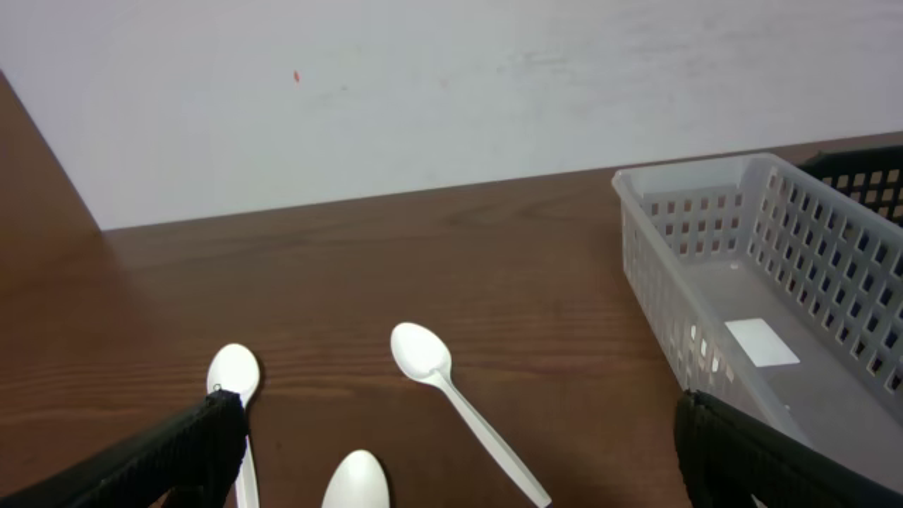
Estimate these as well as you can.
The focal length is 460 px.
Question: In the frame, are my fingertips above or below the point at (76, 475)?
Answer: above

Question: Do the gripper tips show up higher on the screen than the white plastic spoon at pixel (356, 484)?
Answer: yes

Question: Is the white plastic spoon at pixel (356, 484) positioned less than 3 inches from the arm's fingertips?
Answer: no

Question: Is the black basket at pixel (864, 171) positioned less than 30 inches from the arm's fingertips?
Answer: yes

